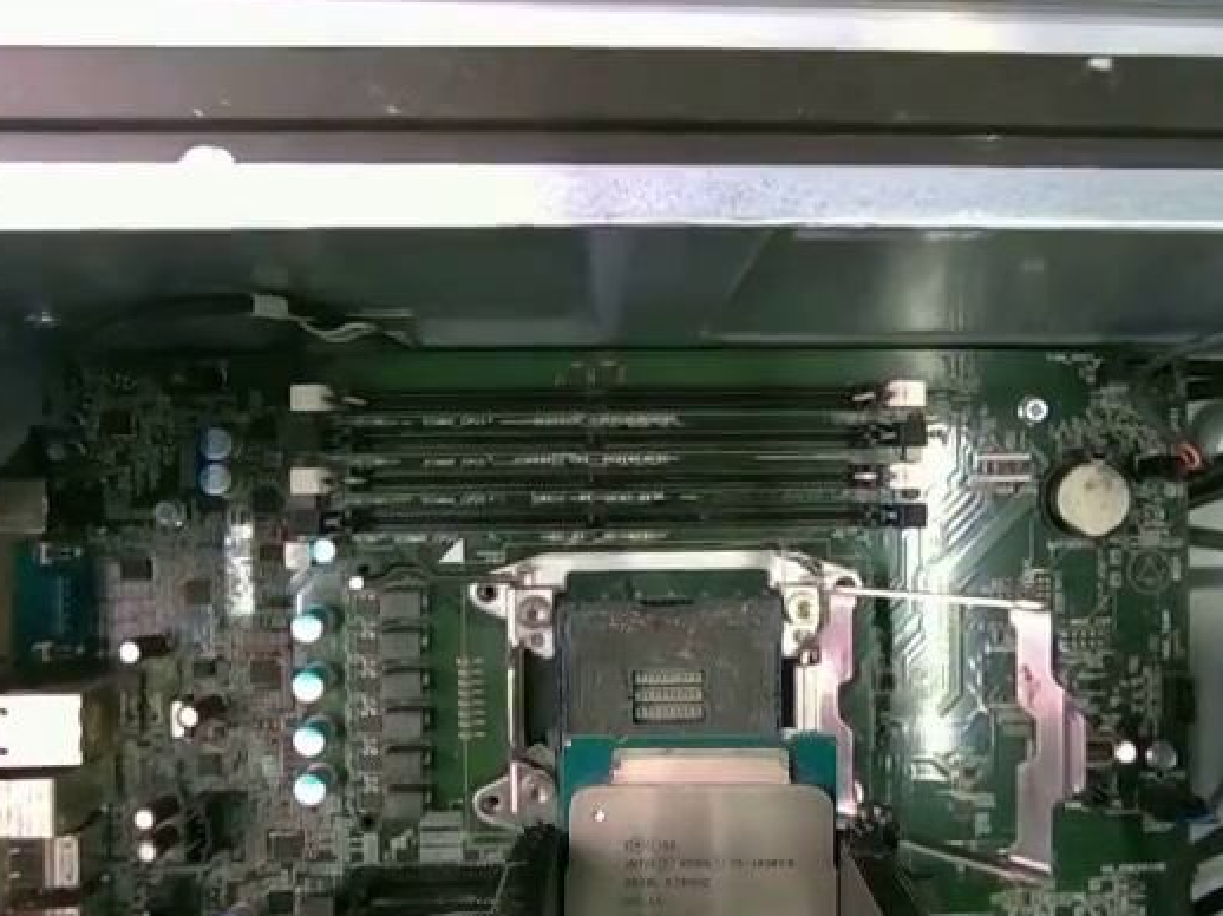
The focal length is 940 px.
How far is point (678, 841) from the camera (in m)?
0.149
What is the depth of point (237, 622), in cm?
24.4
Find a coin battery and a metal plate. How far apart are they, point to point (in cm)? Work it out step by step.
Coin battery: at (1089, 499), depth ≈ 24.8 cm
Metal plate: at (1049, 718), depth ≈ 19.9 cm
Gap in the image plane ≈ 5.7 cm
Depth gap = 24.8 − 19.9 = 4.9 cm
Total distance = √(gap in the image plane² + depth gap²) = √(5.7² + 4.9²) = 7.5 cm
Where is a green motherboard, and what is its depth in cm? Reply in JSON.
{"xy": [955, 508], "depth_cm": 25.3}
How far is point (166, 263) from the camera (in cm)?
16.1
